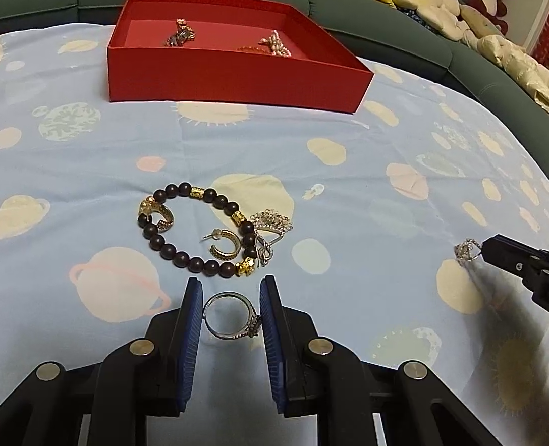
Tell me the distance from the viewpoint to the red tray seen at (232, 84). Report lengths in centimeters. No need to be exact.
24 cm
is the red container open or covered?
open, no lid on it
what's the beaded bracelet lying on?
it's lying on a light blue cloth with a planet pattern.
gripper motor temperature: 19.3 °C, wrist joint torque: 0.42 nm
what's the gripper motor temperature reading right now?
19.3 °c
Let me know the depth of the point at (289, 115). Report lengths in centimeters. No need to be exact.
27 cm
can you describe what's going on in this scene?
a black gripper is holding a ring over a pale blue cloth printed with planets, with a dark beaded bracelet and some other jewelry lying nearby. a red box with a few shiny pieces in it sits at the back, and another black gripper-like tool on the right is by a small shiny piece. there's green cushioned seating behind it all.
